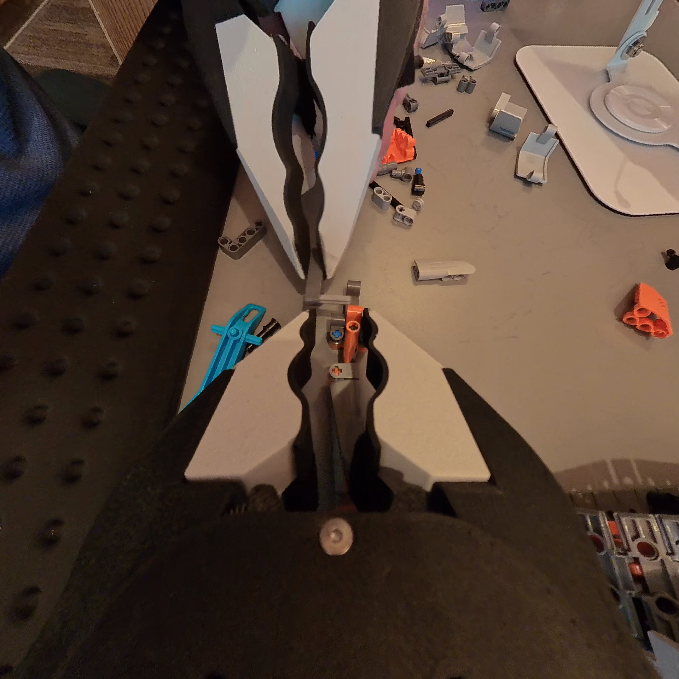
closer one? the surface at 112,385 / the surface at 640,86 The surface at 112,385 is the nearer one.
What's the range from the camera to the surface at 207,121? Looks like 7.8 inches.
Find the distance between the surface at 112,385 and the surface at 207,121. Approximately 7.3 inches.
From where the camera sits, does the surface at 84,468 lie nearer than the surface at 641,302? Yep
The surface at 139,117: less than 4 inches from camera? Nope
How far apart are the surface at 84,468 and the surface at 611,497 in real space, point to point? The distance is about 9.9 inches.
How far does the surface at 611,497 lie from the point of view of this shot? 5.9 inches, roughly.
